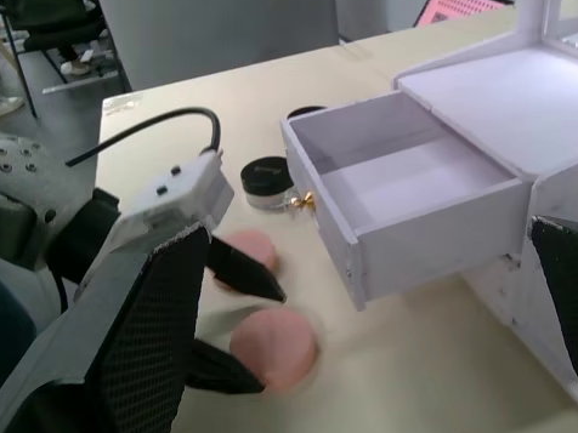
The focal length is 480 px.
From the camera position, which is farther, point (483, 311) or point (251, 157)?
point (251, 157)

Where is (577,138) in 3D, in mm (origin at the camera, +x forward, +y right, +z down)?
(240, 154, -41)

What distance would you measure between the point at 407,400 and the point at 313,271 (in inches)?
4.96

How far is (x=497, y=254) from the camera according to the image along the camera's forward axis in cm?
25.7

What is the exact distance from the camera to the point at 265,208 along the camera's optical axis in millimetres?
451

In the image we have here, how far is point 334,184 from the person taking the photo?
1.078 ft

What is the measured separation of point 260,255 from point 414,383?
0.499 feet

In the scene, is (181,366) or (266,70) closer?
(181,366)

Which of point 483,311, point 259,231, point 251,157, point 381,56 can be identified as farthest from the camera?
point 381,56

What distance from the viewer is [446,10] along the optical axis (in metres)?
1.17

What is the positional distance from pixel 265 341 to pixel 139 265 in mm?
249

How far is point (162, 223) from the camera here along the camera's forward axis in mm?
246

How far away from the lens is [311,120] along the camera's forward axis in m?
0.34

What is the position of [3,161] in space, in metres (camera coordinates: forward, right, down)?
(0.264, -0.152, -0.029)

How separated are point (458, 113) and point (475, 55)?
9.6cm

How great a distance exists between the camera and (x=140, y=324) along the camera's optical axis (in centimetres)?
7.0

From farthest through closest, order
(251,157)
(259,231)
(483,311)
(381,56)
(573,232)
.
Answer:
(381,56)
(251,157)
(259,231)
(483,311)
(573,232)

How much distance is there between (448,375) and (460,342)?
0.084 feet

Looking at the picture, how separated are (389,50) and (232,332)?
590 millimetres

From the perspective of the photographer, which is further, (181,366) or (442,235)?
(442,235)

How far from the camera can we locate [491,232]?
245 millimetres

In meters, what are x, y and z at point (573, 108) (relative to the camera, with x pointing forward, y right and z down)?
(0.268, 0.170, -0.065)

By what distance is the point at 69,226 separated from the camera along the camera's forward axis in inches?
10.86
